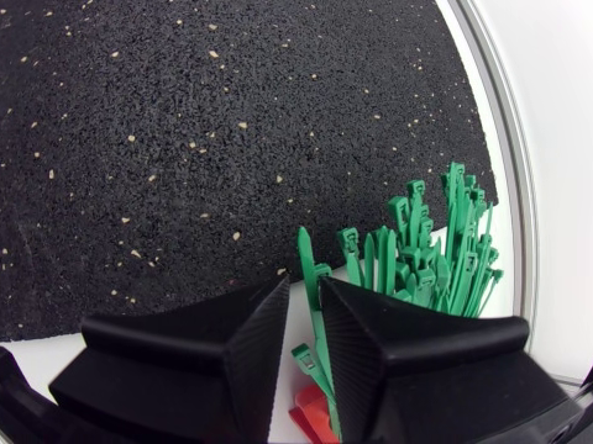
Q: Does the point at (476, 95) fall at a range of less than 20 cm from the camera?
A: no
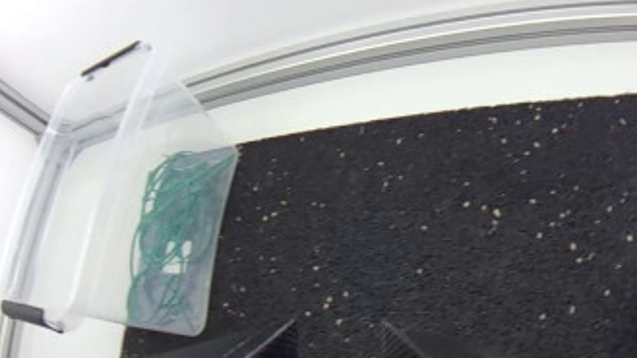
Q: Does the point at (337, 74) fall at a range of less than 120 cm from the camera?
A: yes
